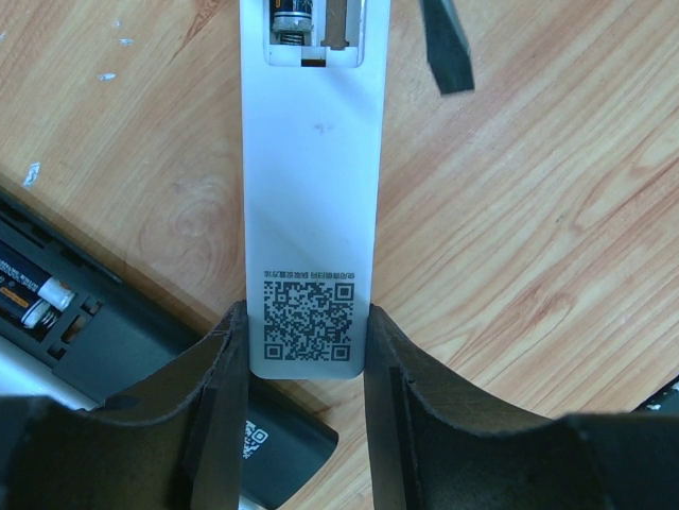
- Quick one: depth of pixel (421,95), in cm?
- Relative to the camera, pixel (421,95) sits at a depth of 13.4 centimetres.
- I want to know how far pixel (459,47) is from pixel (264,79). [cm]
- From pixel (459,47) to pixel (264,79) it is 5.8 centimetres.
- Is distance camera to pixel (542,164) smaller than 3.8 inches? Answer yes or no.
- No.
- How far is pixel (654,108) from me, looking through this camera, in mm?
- From where the picture was taken, pixel (654,108) is about 141 millimetres away.
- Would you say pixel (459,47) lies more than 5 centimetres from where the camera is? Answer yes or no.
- Yes.
